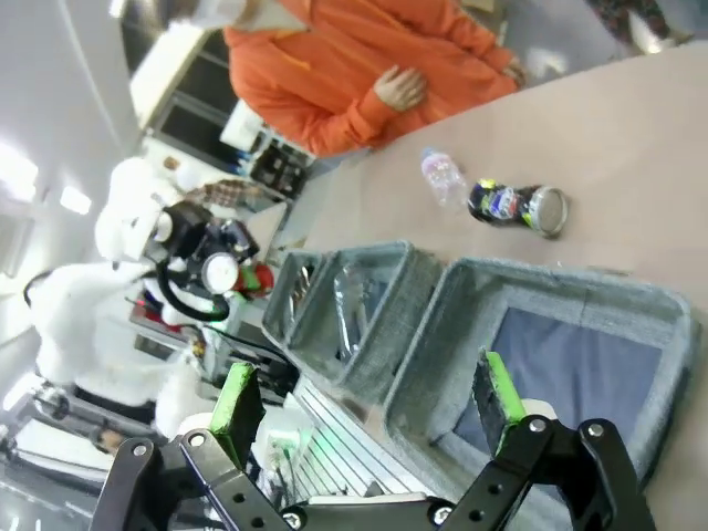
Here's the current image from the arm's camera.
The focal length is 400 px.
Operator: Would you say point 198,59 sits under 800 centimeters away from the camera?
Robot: Yes.
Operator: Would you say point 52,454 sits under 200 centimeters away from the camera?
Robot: No.
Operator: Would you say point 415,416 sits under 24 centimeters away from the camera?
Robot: No.
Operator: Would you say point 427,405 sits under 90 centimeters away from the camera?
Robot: Yes.
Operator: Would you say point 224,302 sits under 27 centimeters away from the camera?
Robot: No.
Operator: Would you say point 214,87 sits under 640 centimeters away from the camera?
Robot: Yes.
